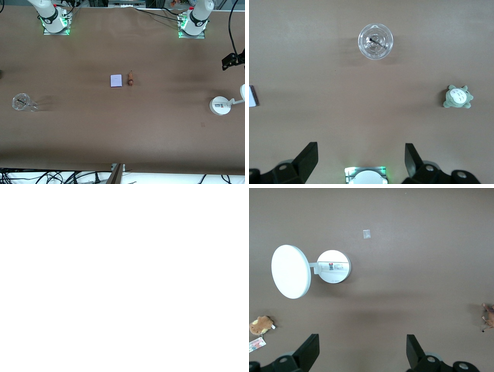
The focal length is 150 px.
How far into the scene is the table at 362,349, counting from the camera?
23.3 inches
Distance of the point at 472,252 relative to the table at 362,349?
21.7 inches
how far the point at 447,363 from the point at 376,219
24.4 inches
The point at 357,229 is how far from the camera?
21.0 inches
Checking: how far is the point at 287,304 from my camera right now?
22.9 inches
